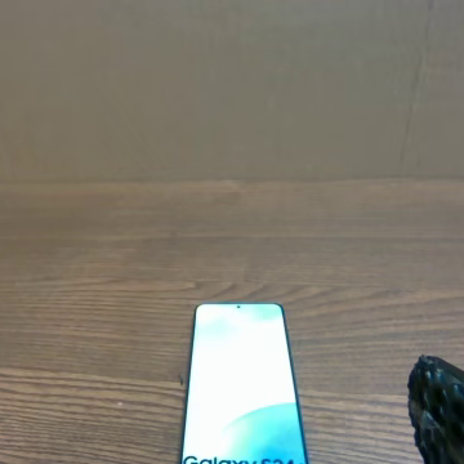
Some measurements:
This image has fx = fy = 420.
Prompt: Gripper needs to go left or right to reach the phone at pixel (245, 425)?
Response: Right.

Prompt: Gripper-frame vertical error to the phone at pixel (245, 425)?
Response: Down by 15.1 centimetres.

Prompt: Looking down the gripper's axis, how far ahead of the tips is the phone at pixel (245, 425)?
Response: Around 11.0 centimetres.

